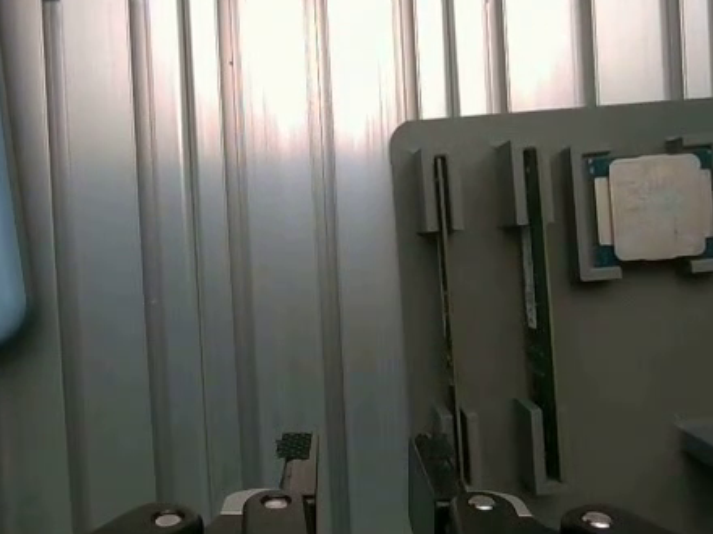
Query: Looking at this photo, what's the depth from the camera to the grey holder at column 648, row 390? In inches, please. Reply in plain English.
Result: In this image, the depth of the grey holder at column 648, row 390 is roughly 11.3 in.
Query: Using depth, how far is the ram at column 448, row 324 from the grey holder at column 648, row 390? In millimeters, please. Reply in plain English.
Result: In the real scene, the ram at column 448, row 324 and the grey holder at column 648, row 390 are separated by 94 mm, point to point.
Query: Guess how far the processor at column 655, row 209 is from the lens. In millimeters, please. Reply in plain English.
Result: In camera coordinates, the processor at column 655, row 209 has a depth of 271 mm.
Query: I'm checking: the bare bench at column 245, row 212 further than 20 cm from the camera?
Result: Yes.
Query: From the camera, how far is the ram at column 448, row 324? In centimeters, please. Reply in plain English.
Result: The distance between the lens and the ram at column 448, row 324 is 27.9 cm.
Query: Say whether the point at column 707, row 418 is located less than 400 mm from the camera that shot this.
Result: Yes.
